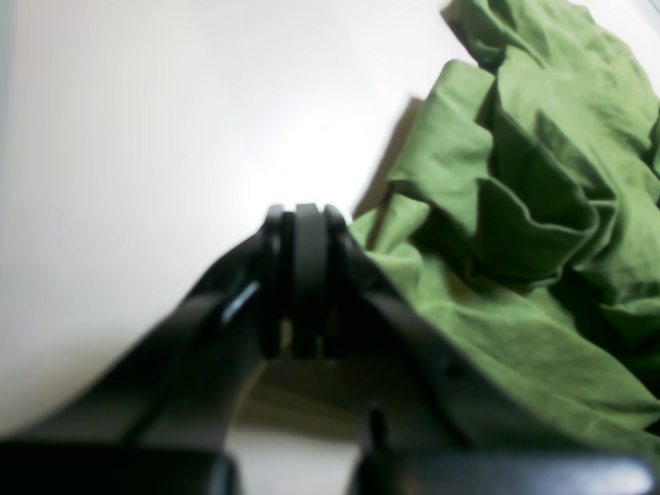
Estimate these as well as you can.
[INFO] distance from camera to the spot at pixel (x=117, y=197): 6.5 inches.
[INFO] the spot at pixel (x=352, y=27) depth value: 10.2 inches.
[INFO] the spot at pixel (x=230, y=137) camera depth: 7.8 inches.
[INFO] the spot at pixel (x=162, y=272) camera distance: 6.5 inches.
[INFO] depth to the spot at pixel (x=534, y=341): 8.8 inches.
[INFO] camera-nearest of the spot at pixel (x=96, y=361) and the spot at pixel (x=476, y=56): The spot at pixel (x=96, y=361).
